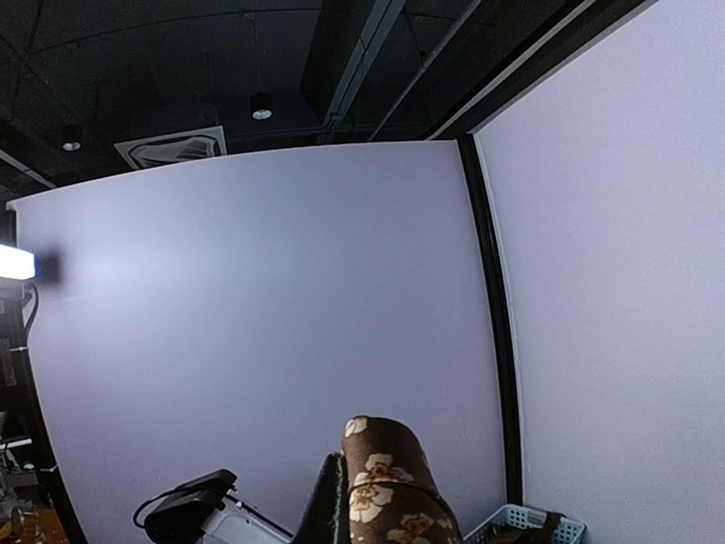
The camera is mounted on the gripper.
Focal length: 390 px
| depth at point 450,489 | 77.2 cm |
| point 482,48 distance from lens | 280.5 cm |
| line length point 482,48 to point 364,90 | 115.0 cm |
